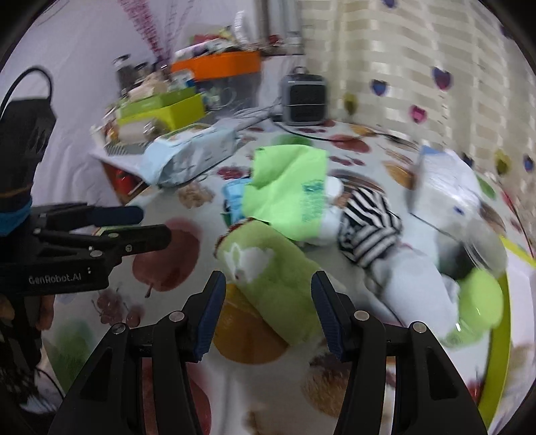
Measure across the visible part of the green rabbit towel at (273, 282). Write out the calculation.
Actual size ≈ 5.6 cm
Opposite edges: (250, 303), (305, 255)
Size in the image = √((305 − 250)² + (303 − 255)²) = 73 px
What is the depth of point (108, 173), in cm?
77.2
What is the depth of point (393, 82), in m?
0.347
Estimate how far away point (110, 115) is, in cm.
50.6
